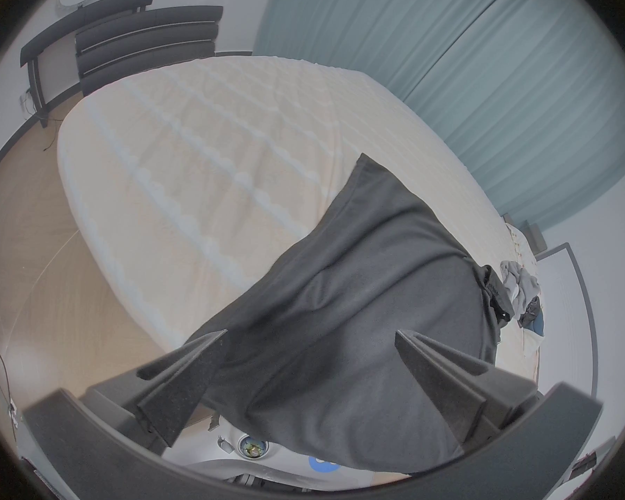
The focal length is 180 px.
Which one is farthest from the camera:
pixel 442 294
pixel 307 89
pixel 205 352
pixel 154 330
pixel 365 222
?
pixel 307 89

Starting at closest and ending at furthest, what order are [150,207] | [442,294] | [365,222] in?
[150,207] → [365,222] → [442,294]

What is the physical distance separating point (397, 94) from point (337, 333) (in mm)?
1644

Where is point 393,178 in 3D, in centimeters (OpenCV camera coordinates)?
(14.5, -12.9, 29.4)

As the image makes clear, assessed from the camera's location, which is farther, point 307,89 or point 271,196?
point 307,89

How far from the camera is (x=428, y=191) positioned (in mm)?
368

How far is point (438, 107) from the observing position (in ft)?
3.031

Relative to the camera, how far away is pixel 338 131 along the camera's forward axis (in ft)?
0.956

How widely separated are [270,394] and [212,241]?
0.137 metres

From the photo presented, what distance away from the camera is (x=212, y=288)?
5.32 inches

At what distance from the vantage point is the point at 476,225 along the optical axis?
475 millimetres

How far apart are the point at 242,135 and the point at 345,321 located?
10.10 inches

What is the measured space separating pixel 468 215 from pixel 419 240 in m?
0.398

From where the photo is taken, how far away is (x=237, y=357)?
0.120 metres

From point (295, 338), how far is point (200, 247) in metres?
0.112

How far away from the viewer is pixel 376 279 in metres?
0.201

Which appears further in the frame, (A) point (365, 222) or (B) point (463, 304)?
(B) point (463, 304)

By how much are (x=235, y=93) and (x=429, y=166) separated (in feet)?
1.768

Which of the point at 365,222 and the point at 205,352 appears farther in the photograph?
the point at 365,222

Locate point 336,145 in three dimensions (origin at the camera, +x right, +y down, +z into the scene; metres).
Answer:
(0.039, -0.172, 0.271)

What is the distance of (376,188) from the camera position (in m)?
0.260

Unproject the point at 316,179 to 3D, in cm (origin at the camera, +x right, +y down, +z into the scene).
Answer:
(0.5, -9.1, 22.3)

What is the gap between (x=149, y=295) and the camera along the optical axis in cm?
11.4
